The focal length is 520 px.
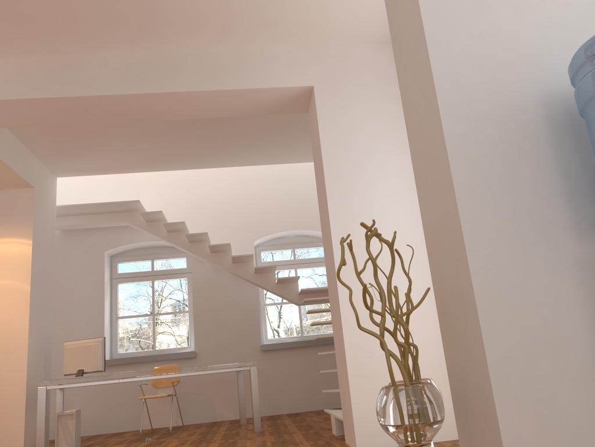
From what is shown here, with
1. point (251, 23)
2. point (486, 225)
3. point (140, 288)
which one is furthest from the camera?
point (140, 288)

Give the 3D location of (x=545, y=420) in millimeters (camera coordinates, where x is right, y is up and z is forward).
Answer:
(730, -579, 1517)

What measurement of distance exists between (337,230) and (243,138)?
261cm

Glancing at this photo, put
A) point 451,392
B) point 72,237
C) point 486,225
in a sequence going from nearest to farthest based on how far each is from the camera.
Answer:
point 486,225
point 451,392
point 72,237

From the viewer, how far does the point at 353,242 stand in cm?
418

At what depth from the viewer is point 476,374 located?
5.35 feet

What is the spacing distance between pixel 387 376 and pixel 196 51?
3.17m

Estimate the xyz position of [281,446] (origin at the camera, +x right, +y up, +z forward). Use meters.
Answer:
(-0.13, -1.88, 4.35)

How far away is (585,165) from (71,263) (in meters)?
7.56

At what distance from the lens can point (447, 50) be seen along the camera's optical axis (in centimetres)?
185

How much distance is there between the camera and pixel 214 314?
25.6 feet

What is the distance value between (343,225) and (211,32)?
1956 millimetres

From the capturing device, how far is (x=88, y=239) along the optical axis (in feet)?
26.1

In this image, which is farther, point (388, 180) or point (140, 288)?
point (140, 288)

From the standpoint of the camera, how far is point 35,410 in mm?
5732

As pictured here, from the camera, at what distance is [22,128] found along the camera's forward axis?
5.58 metres

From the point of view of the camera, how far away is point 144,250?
8.34 metres

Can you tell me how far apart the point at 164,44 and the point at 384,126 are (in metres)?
2.02

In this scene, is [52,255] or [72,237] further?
[72,237]

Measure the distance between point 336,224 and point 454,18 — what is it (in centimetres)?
245

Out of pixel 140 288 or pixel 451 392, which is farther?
pixel 140 288

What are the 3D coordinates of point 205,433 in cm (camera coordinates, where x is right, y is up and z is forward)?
(-107, -244, 599)

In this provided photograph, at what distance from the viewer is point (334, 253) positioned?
4.14 metres
